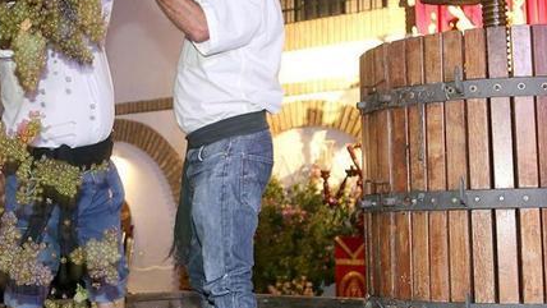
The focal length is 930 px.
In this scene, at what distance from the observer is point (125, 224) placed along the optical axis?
10.0m

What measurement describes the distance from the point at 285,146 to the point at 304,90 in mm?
577

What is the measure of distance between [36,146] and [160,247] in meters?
6.70

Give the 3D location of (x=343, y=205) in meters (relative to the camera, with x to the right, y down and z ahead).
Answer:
(0.58, 0.43, 7.92)

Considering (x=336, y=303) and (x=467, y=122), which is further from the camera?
(x=336, y=303)

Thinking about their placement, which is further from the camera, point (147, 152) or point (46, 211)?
point (147, 152)

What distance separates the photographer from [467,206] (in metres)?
2.73

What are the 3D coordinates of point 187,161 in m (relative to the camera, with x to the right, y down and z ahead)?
(-0.28, 0.02, 3.00)

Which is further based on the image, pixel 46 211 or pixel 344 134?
pixel 344 134

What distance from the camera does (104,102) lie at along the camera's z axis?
3.37 metres

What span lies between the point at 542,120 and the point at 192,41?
1.06 m

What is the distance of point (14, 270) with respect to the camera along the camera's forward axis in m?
2.73

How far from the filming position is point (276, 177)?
890cm

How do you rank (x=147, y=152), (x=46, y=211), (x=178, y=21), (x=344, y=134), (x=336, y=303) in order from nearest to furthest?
(x=178, y=21) < (x=46, y=211) < (x=336, y=303) < (x=344, y=134) < (x=147, y=152)

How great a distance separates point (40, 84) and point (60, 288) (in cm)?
136

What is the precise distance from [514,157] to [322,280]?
517cm

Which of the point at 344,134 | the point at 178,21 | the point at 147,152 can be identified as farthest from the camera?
the point at 147,152

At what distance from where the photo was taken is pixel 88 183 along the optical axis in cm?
333

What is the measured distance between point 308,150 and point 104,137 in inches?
214

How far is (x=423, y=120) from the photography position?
111 inches

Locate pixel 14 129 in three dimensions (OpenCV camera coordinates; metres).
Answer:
(-0.91, -0.08, 3.23)

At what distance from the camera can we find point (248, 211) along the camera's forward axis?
114 inches

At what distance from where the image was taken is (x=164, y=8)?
8.95 feet
